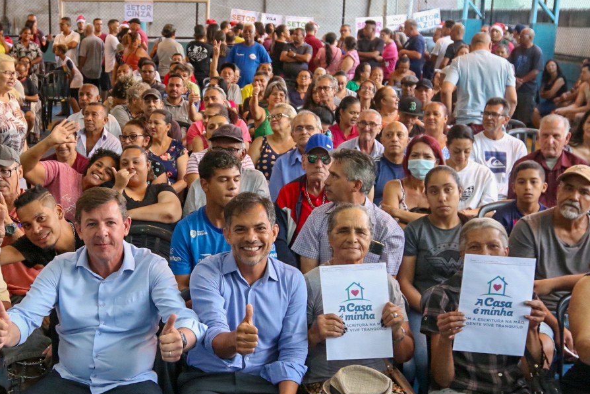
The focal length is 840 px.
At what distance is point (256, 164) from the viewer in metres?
5.99

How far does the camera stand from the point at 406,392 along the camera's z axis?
3377 mm

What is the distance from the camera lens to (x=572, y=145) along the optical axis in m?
6.10

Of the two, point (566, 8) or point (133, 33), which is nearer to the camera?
point (133, 33)

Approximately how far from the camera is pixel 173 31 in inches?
487

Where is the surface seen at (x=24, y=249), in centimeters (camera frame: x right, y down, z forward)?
(-124, 23, 371)

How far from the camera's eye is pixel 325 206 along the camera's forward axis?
4.06m

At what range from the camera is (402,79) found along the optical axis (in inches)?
371

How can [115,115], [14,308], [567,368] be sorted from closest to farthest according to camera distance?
[14,308]
[567,368]
[115,115]

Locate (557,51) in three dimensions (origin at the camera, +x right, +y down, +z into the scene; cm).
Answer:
(436, -242, 1525)

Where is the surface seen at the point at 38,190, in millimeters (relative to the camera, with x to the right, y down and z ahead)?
(-1144, -34, 3641)

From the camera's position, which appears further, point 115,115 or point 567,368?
point 115,115

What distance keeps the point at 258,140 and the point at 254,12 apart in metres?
13.5

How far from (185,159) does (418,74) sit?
8324 millimetres

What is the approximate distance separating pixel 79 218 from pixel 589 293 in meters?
1.97

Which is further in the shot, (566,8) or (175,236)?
(566,8)

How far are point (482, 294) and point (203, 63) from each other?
9.40 m

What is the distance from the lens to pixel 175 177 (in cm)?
520

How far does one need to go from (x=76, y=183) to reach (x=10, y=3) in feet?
49.2

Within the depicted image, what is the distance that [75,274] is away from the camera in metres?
3.14

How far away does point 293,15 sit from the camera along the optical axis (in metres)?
19.3

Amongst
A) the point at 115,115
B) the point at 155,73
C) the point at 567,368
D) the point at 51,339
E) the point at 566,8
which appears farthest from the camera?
the point at 566,8

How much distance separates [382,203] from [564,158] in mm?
1248
